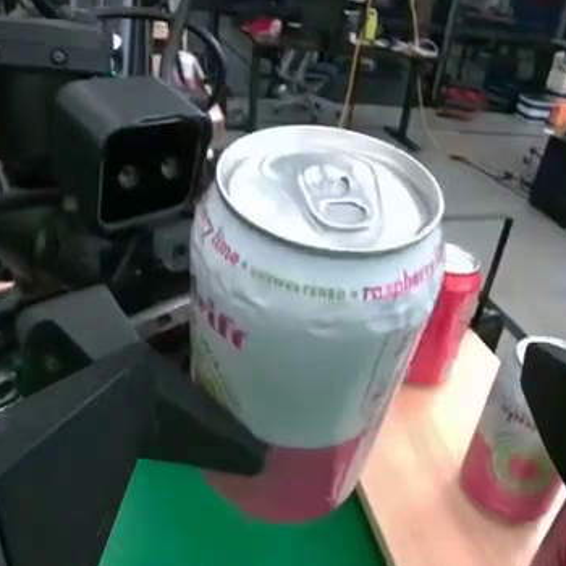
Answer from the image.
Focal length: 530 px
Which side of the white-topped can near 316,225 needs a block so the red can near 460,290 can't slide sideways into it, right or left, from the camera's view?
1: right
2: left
1: right
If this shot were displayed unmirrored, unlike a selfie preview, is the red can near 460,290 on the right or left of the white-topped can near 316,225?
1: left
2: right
2: right
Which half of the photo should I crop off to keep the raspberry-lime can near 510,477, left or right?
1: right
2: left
2: left
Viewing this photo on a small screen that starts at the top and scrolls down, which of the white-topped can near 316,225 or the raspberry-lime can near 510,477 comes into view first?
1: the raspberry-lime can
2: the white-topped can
2: the white-topped can
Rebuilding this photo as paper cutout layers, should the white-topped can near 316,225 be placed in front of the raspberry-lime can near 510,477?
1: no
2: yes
2: yes
